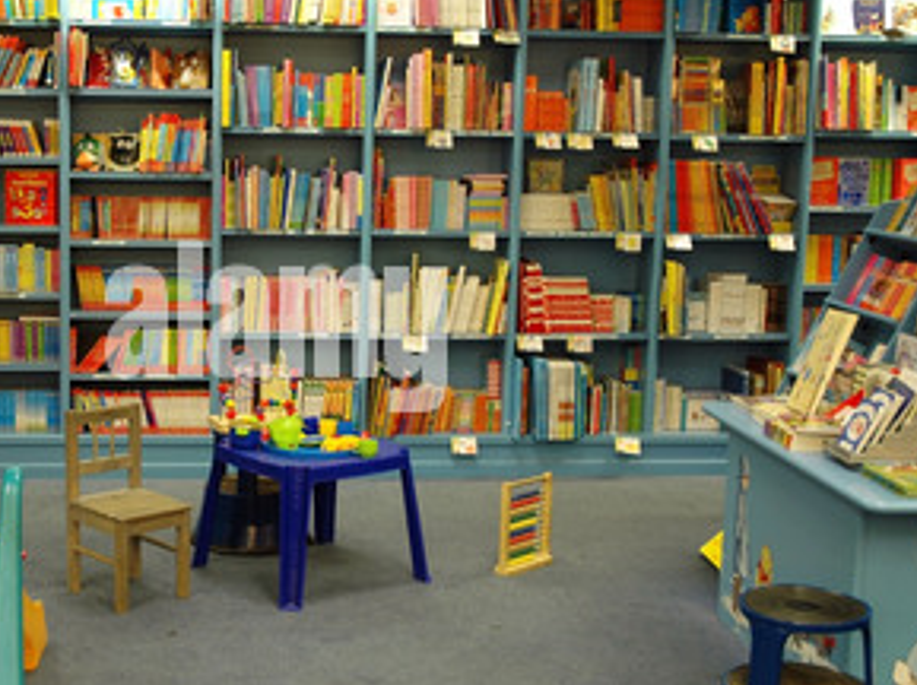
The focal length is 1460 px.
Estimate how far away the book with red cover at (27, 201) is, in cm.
710.5
